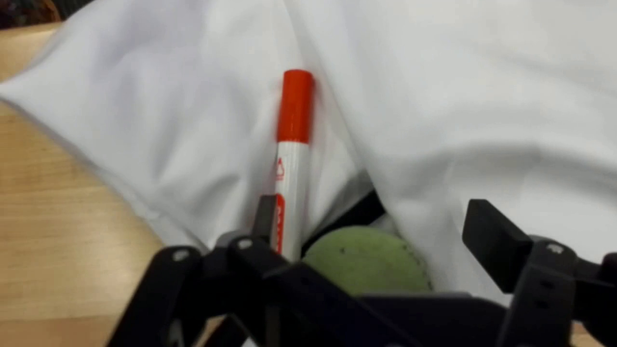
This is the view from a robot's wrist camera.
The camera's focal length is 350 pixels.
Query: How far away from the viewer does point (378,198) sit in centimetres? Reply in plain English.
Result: 17.7 centimeters or so.
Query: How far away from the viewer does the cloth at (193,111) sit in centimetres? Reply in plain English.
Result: 17.4 centimeters or so.
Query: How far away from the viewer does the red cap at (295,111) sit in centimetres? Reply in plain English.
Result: 17.6 centimeters or so.
